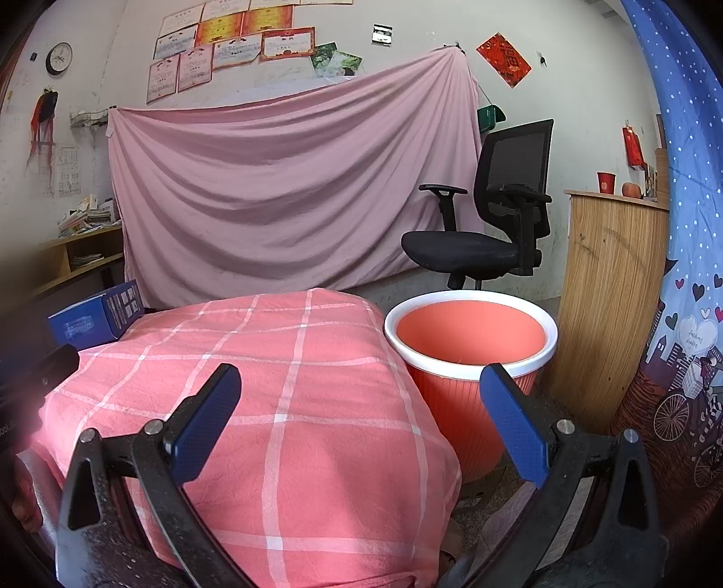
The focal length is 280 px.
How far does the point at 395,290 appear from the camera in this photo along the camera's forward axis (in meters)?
1.38

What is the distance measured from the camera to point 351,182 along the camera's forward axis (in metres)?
1.15

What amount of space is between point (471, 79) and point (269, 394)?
1.57 m

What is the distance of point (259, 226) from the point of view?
3.745 feet

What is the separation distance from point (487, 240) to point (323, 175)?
71.8 cm

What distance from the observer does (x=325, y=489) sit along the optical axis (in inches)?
4.92

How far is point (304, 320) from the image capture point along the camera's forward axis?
399mm

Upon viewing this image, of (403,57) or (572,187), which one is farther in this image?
(572,187)

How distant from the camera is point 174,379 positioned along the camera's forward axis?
231 mm

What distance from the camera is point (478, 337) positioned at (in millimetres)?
497

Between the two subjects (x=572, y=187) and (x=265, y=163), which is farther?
(x=572, y=187)

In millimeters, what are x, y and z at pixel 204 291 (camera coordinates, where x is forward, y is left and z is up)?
(1138, 697, -16)

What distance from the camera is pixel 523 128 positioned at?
0.82m

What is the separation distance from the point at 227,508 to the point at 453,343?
482 mm

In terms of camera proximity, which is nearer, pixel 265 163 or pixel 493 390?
pixel 493 390

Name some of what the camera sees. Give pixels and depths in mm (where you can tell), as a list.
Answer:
- black office chair (476,250): 748 mm
- wooden cabinet (610,299)

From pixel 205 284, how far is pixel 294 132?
78.3cm

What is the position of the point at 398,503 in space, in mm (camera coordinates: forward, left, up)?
(126, -25, -127)
